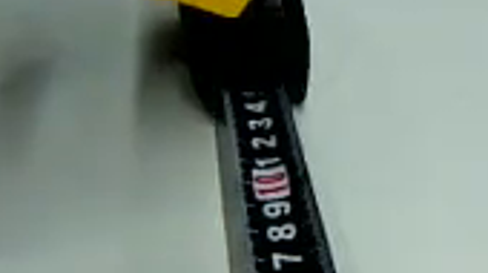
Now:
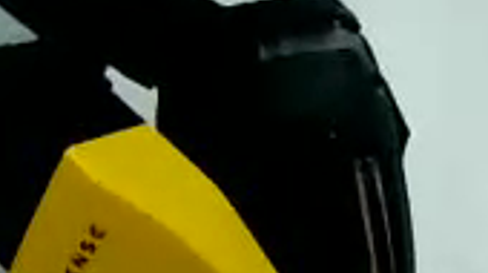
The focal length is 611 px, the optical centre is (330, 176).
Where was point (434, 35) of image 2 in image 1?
out of view
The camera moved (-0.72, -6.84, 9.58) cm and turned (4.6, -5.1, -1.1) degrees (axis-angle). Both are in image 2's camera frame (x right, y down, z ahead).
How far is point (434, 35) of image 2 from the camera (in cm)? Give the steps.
Match in image 1: out of view, so can't triangulate
Depth by eye ≈ 28.2 cm
